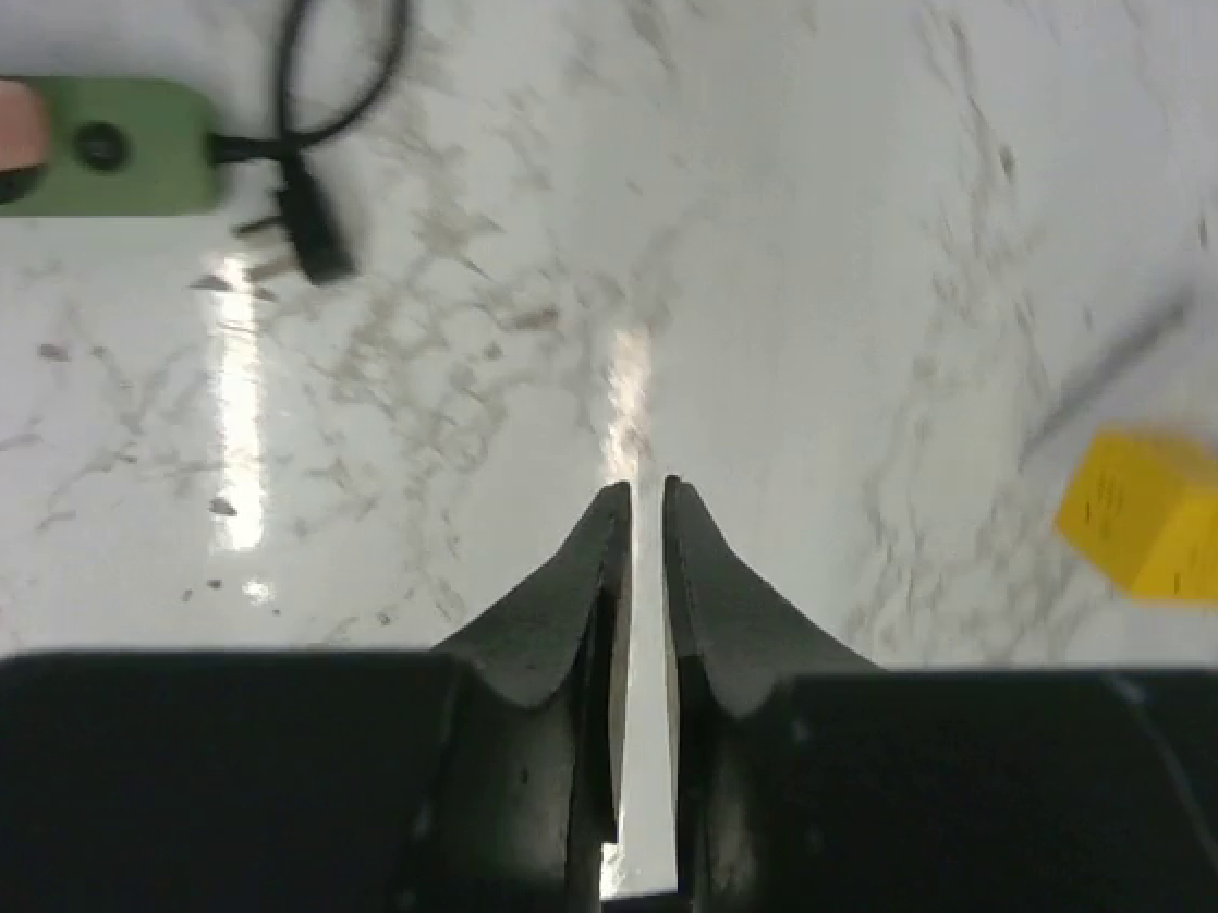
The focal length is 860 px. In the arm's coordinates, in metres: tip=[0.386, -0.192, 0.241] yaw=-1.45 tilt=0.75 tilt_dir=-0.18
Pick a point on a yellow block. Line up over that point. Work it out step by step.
Yellow block: at (1173, 521)
Spot straight below the gripper: (511, 349)
Error right in the picture ≈ 0.266 m
Error up in the picture ≈ -0.074 m
Picture right, in the arm's axes = (cos(yaw), sin(yaw)) = (cos(-1.45), sin(-1.45)) = (0.121, -0.993)
Picture up, in the arm's axes = (-sin(yaw), cos(yaw)) = (0.993, 0.121)
Move = error right × picture right + error up × picture up = 0.266 × (0.121, -0.993) + (-0.074) × (0.993, 0.121) = (-0.041, -0.273) m
Goal = tip + move = (0.386, -0.192) + (-0.041, -0.273) = (0.345, -0.465) m
Distance to move = √((-0.041)² + (-0.273)²) = 0.276 m
Lined up to begin with (within 0.02 m)? 0.276 ≥ 0.02, so no
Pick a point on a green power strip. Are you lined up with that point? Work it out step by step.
Green power strip: at (131, 138)
Spot straight below the gripper: (511, 349)
Error right in the picture ≈ -0.128 m
Error up in the picture ≈ 0.080 m
Picture right, in the arm's axes = (cos(yaw), sin(yaw)) = (cos(-1.45), sin(-1.45)) = (0.121, -0.993)
Picture up, in the arm's axes = (-sin(yaw), cos(yaw)) = (0.993, 0.121)
Move = error right × picture right + error up × picture up = -0.128 × (0.121, -0.993) + 0.080 × (0.993, 0.121) = (0.064, 0.137) m
Goal = tip + move = (0.386, -0.192) + (0.064, 0.137) = (0.450, -0.055) m
Distance to move = √(0.064² + 0.137²) = 0.151 m
Lined up (within 0.02 m)? 0.151 ≥ 0.02, so no
